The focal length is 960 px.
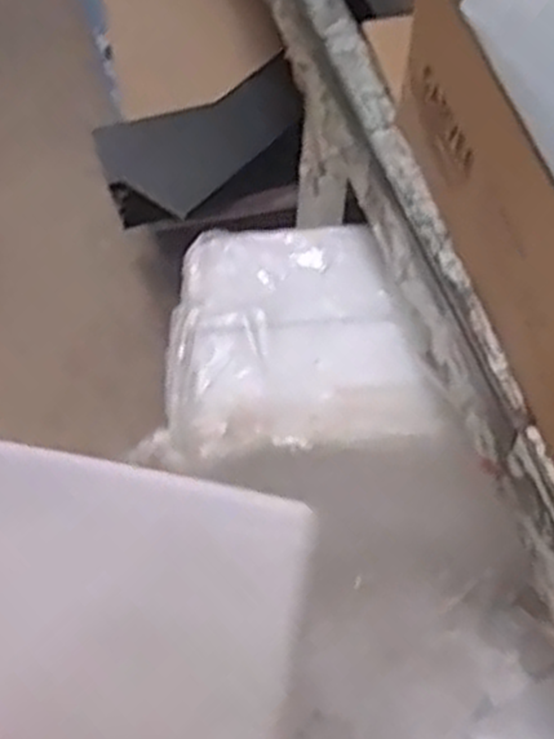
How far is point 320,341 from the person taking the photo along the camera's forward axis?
44.57 inches

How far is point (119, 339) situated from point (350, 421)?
41.23 inches

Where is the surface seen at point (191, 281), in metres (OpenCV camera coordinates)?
(-0.110, -0.112, 1.214)

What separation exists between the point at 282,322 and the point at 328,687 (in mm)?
432

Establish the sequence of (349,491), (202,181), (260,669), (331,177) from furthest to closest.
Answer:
(202,181)
(331,177)
(349,491)
(260,669)

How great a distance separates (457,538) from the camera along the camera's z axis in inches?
44.80

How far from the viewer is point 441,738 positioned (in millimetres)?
1180

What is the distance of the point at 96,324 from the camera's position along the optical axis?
2.008 meters

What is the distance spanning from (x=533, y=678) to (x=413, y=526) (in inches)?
8.23

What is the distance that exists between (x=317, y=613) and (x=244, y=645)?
890mm

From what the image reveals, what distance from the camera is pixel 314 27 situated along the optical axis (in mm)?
1134

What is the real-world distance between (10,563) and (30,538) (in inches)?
0.49

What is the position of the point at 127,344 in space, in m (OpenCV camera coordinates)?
(-0.324, -0.054, 2.036)

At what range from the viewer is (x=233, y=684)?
0.290 metres

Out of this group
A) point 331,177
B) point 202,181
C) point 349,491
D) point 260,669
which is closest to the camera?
point 260,669

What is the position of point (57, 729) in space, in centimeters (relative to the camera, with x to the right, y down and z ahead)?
(-7.2, 11.7, 31.0)

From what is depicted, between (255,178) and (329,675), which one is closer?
(329,675)

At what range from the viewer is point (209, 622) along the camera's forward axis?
292mm

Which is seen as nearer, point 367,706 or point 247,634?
point 247,634

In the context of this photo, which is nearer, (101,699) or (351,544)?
(101,699)

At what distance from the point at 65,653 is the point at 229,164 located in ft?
5.396

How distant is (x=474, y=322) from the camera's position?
86.2cm

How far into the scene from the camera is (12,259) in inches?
85.99
